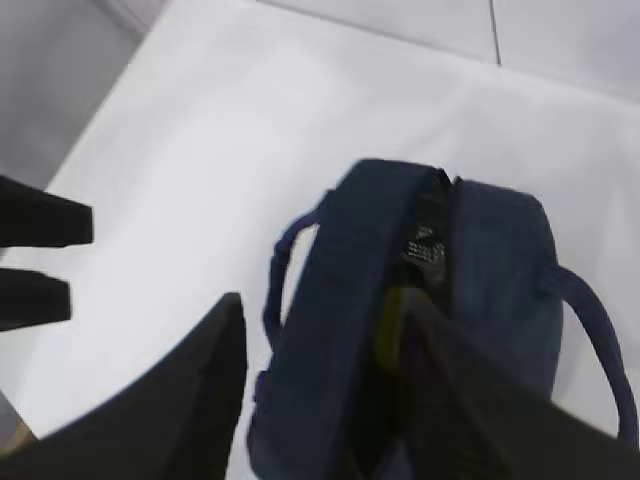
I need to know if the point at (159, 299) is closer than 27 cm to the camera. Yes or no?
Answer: No.
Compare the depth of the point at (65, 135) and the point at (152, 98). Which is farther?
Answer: point at (65, 135)
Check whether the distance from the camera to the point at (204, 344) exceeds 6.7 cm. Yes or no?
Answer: Yes.
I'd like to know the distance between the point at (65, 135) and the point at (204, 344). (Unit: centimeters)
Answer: 120.5
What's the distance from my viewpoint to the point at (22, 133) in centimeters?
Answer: 106.6
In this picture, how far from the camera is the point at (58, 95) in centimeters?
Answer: 107.7
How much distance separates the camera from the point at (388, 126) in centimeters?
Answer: 54.0
